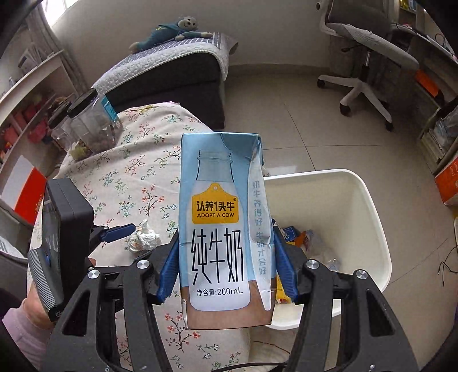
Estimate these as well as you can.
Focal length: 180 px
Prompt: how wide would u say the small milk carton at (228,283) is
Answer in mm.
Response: 52 mm

